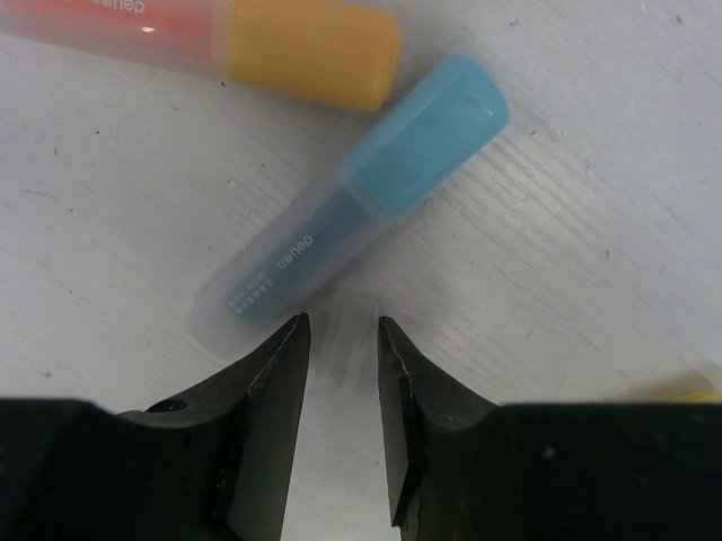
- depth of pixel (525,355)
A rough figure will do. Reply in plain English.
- Pixel (525,355) has a depth from the camera of 155 millimetres.
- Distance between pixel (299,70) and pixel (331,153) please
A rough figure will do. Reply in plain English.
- As the crow flies, pixel (299,70) to pixel (331,153) is 28 millimetres.
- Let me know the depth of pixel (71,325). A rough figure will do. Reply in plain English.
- Pixel (71,325) is at a depth of 159 millimetres.
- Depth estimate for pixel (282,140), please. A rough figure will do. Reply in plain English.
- Relative to the camera, pixel (282,140) sits at a depth of 131 millimetres.
